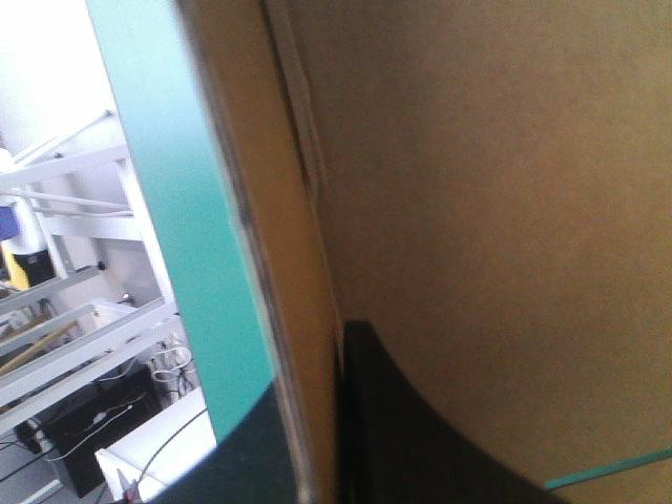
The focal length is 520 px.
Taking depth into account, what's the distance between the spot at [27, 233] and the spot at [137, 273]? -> 0.5 m
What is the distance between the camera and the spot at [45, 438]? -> 1.8 m
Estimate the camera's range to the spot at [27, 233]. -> 1.9 m
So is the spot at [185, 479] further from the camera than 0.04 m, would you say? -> Yes
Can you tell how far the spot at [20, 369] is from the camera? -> 1.5 m
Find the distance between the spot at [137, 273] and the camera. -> 2.3 m
